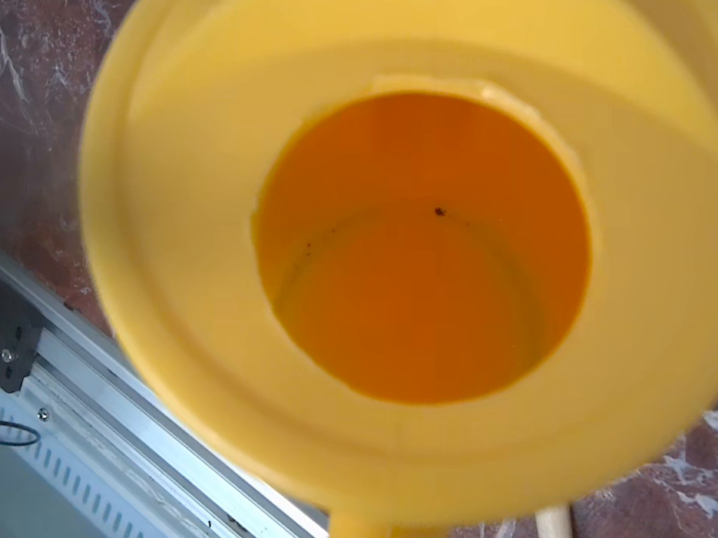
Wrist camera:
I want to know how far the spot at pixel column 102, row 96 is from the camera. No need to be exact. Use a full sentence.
The camera sees the spot at pixel column 102, row 96 at a depth of 7cm.

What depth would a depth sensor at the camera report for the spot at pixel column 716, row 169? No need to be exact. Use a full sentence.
In camera coordinates, the spot at pixel column 716, row 169 has a depth of 6cm.

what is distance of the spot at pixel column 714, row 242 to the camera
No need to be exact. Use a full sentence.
Looking through the camera, the spot at pixel column 714, row 242 is about 6cm away.

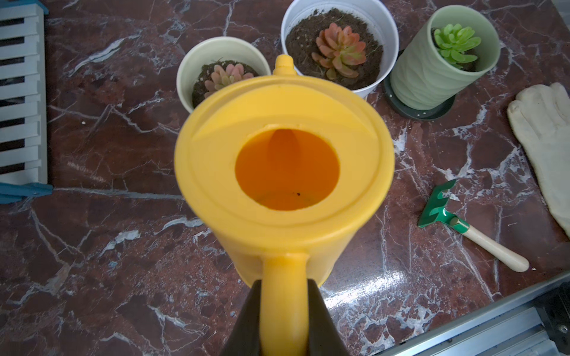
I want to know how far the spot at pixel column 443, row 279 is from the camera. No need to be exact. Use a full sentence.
The camera sees the spot at pixel column 443, row 279 at a depth of 29cm.

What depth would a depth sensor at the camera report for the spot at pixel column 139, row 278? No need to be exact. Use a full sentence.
In camera coordinates, the spot at pixel column 139, row 278 has a depth of 27cm.

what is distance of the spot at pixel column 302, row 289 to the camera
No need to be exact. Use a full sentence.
Looking through the camera, the spot at pixel column 302, row 289 is about 6cm away.

